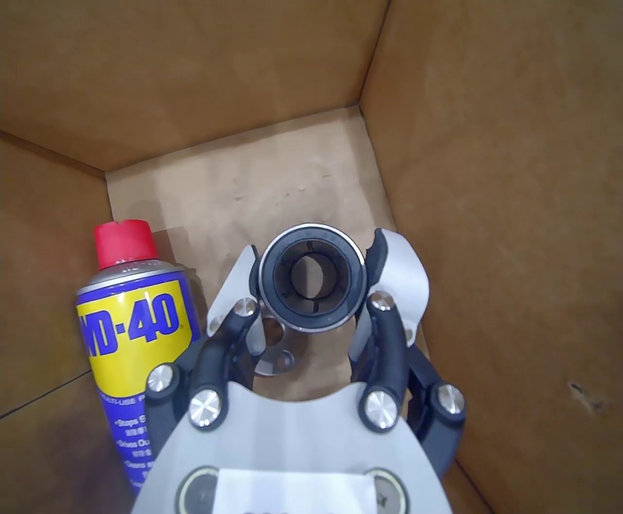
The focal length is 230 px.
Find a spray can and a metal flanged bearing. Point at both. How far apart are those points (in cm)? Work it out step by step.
Spray can: at (131, 311), depth ≈ 12.2 cm
Metal flanged bearing: at (312, 313), depth ≈ 10.6 cm
Offset across the image ≈ 9.6 cm
Depth offset = 12.2 − 10.6 = 1.6 cm
Straight-line distance = √(offset across the image² + depth offset²) = √(9.6² + 1.6²) = 9.7 cm
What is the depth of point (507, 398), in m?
0.097
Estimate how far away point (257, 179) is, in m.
0.180
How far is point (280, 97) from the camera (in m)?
0.151
